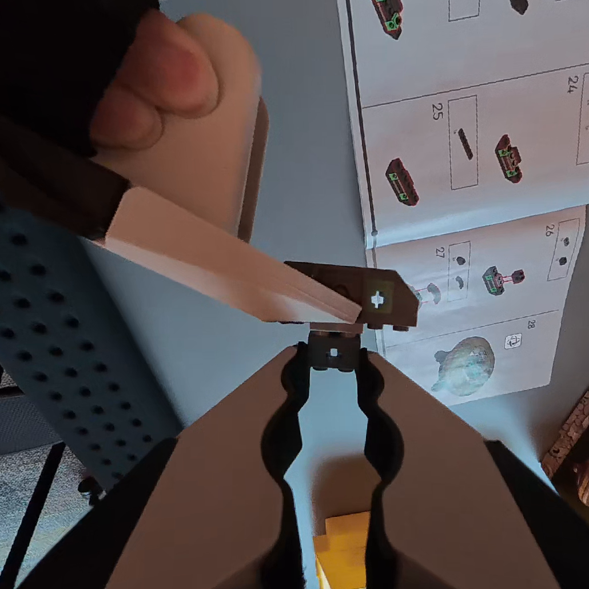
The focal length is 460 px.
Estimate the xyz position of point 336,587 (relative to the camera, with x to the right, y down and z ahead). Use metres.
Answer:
(0.047, 0.319, 0.446)

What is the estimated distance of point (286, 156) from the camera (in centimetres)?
33.0

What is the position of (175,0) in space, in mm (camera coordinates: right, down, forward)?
(-59, -150, 289)

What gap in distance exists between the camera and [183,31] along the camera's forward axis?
0.117 metres

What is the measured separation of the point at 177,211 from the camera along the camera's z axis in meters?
0.111

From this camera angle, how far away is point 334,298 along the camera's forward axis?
125 mm

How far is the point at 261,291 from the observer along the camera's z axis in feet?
0.390

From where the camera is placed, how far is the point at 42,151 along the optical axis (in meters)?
0.106

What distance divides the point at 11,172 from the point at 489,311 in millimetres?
380

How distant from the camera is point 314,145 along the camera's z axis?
1.075ft

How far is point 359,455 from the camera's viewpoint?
0.484 m

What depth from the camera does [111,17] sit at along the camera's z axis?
0.103m

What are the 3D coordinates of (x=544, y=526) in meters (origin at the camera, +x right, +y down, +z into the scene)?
(0.041, 0.038, 0.065)
